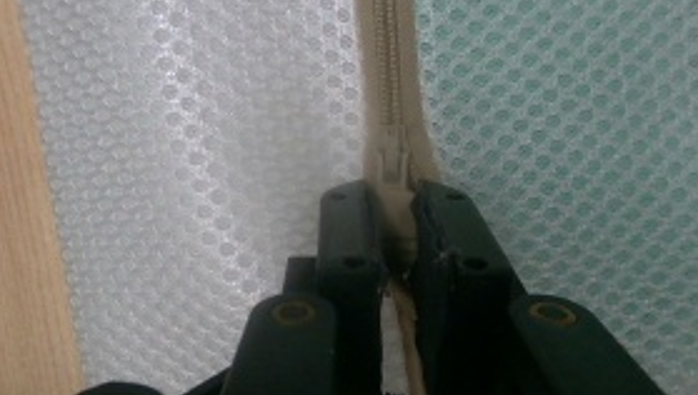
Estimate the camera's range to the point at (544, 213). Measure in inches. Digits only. 5
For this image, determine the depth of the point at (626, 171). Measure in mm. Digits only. 130
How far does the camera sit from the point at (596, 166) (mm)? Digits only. 131
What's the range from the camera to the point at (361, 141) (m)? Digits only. 0.12
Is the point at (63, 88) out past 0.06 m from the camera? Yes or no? Yes.
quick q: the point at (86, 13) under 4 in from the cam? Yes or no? No.
